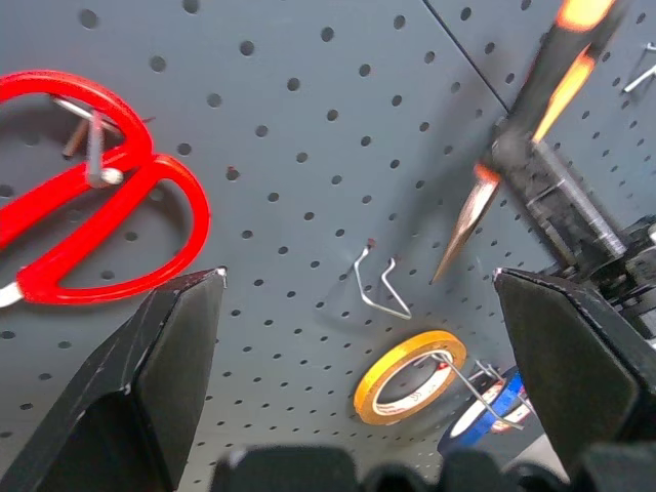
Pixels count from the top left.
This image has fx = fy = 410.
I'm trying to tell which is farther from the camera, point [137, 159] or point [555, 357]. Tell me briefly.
Checking point [137, 159] against point [555, 357], the farther from the camera turns out to be point [137, 159].
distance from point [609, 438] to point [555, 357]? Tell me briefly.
Measured in 3D, the distance from point [609, 438] to point [555, 357] is 1.8 centimeters.
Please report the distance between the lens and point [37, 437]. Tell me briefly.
From the lens, point [37, 437] is about 5.6 centimeters away.
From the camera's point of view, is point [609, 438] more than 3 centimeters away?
Yes
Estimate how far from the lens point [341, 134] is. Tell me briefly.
The depth of point [341, 134] is 19.3 centimeters.
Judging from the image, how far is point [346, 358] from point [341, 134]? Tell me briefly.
The direct distance between point [346, 358] and point [341, 134] works out to 17.0 centimeters.
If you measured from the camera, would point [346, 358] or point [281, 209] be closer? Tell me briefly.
Comparing point [346, 358] with point [281, 209], the nearer to the camera is point [281, 209].
